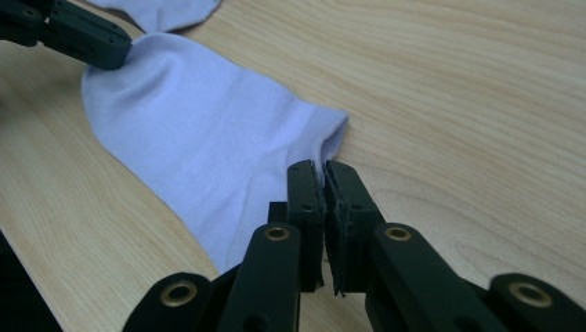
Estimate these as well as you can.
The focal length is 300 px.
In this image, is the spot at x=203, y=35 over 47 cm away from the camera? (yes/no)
No.
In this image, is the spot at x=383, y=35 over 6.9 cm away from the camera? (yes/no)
Yes.
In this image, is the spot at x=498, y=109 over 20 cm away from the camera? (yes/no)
No.
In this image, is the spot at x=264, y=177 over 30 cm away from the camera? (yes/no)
No.
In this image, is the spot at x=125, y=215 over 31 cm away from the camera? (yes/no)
No.
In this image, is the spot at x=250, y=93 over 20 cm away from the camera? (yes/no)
No.
